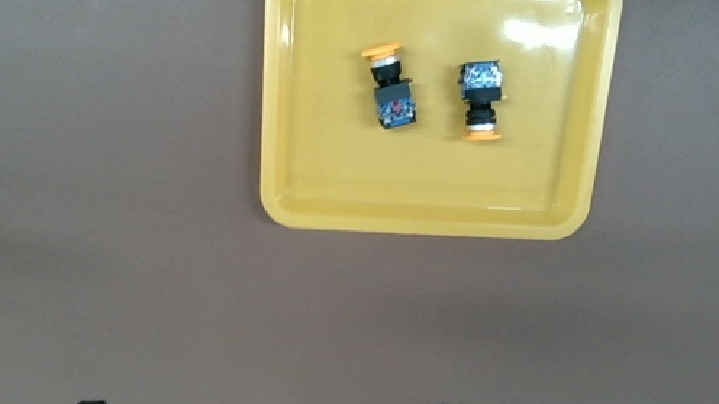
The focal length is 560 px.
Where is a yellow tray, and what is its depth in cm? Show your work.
Pixel: (338, 171)
Opposite edges: (264, 86), (605, 103)
Span in the image = sqrt((605 - 264)**2 + (103 - 86)**2) = 341 px
Actual span ~ 33.7 cm
Distance = focal length * actual span / span in the image = 560 * 33.7 / 341 = 55.3 cm
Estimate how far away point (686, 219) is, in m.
0.595
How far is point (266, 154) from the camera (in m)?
0.564
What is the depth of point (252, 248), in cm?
60.6
